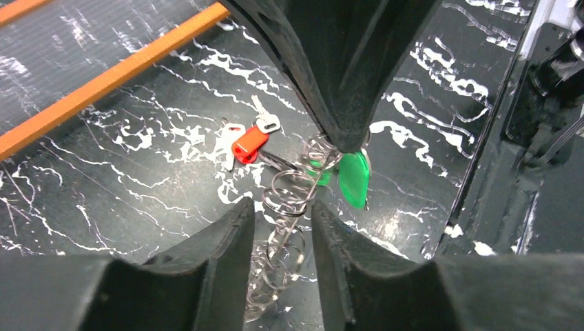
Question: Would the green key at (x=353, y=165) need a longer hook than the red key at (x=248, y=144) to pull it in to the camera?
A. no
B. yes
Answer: A.

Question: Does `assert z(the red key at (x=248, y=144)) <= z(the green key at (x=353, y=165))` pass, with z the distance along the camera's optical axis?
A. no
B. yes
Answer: A.

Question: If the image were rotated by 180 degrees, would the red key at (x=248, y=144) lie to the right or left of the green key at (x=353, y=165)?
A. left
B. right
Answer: B.

